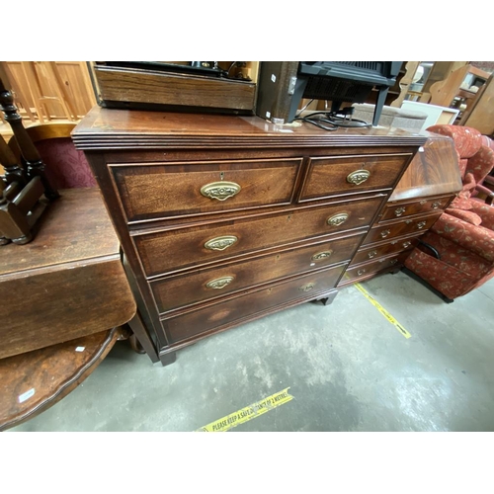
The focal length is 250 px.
<question>Checking: how far is the chest of drawers top at pixel x=217, y=133 from my camera right now in millimetres? Digits only.</question>
<answer>675</answer>
<question>Along its longest axis, how long is the chest of drawers top at pixel x=217, y=133 in millimetres? Digits only.</question>
<answer>955</answer>
<question>How far is the long drawer at pixel x=248, y=234 from where the picture was taken in millimetres? Digits only.</question>
<answer>922</answer>
